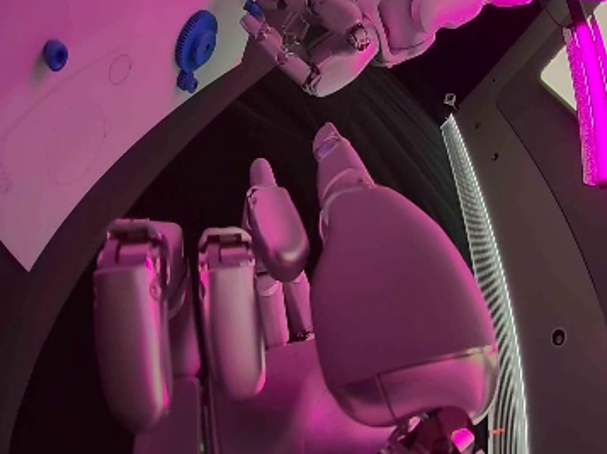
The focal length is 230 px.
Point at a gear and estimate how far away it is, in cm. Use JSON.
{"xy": [196, 41], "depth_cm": 20.1}
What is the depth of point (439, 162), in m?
2.161
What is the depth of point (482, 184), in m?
1.947
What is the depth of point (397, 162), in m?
1.456
